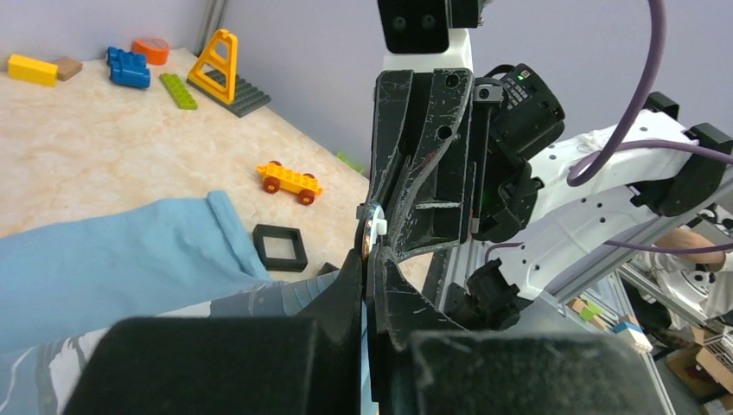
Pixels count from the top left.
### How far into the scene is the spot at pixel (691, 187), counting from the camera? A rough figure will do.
39 centimetres

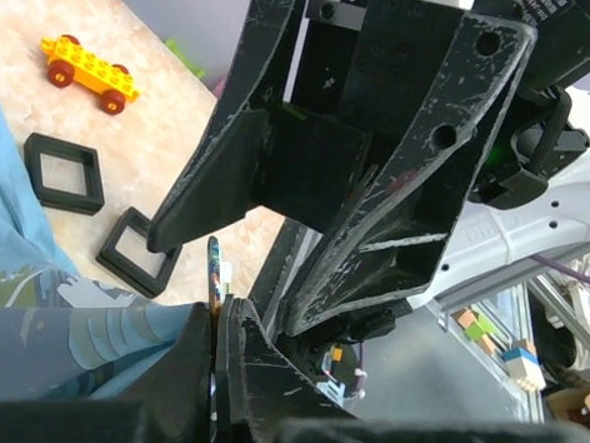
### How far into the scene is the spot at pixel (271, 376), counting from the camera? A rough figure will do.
9 centimetres

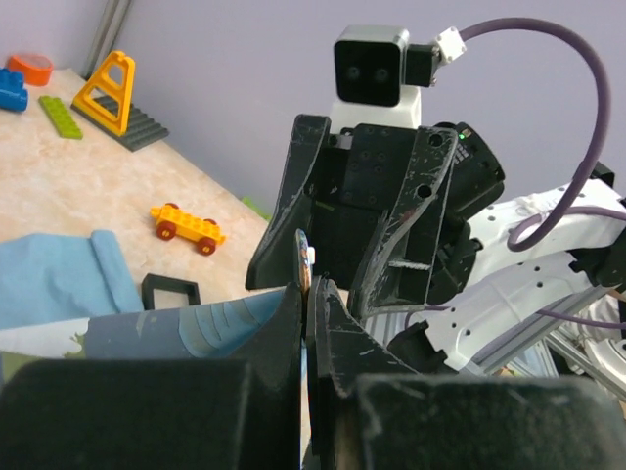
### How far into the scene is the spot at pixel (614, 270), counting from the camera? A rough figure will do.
45 centimetres

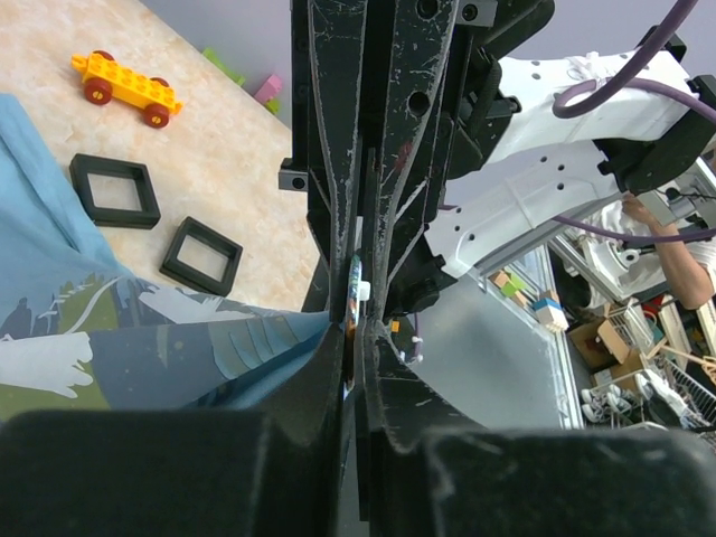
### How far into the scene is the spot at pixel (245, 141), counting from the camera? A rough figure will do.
67 centimetres

